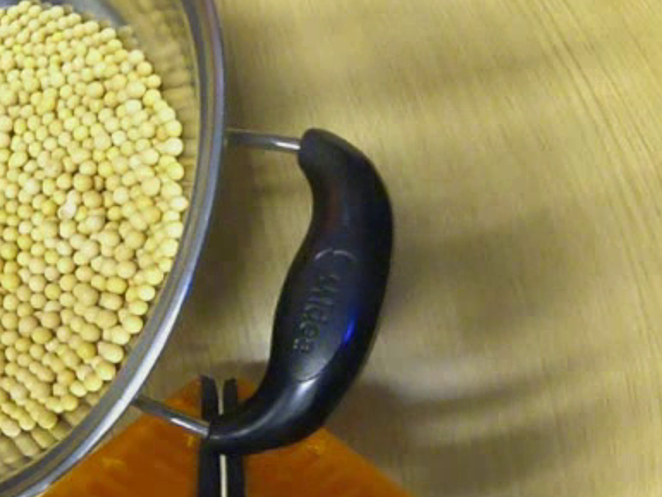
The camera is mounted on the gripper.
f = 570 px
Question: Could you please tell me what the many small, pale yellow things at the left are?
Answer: They look like dried soybeans.

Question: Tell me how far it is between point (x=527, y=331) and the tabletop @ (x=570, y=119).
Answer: 0.084 metres

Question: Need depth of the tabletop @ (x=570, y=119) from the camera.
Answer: 0.182 metres

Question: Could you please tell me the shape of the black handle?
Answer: Curved, like a bow

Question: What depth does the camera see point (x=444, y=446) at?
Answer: 0.164 metres

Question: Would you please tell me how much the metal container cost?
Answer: I'm sorry, but I can't tell its price from the photo.

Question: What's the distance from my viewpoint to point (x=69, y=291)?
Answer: 0.163 metres

